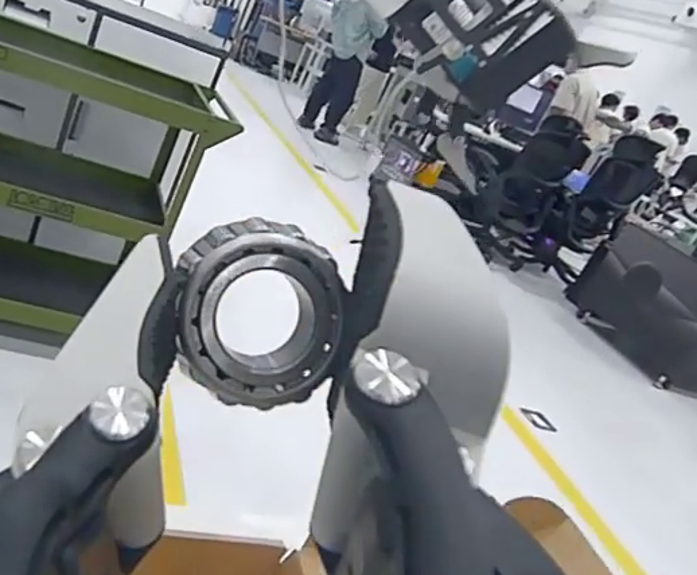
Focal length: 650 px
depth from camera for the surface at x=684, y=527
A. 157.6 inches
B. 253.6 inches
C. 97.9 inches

C

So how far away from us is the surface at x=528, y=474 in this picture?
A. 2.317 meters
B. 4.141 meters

A

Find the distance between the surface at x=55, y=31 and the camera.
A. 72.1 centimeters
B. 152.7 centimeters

B

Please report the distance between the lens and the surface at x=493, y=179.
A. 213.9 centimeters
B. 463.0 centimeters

B

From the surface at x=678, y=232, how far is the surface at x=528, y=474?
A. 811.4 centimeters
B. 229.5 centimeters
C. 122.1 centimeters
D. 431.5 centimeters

B

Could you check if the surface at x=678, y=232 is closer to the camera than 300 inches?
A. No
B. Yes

B

